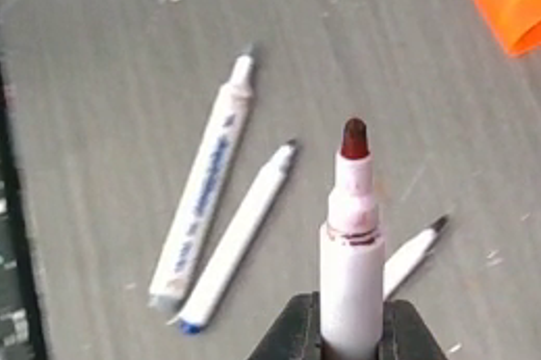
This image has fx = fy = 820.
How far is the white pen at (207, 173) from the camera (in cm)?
32.6
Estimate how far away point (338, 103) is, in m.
0.313
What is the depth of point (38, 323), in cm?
36.1
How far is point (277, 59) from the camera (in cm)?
32.7
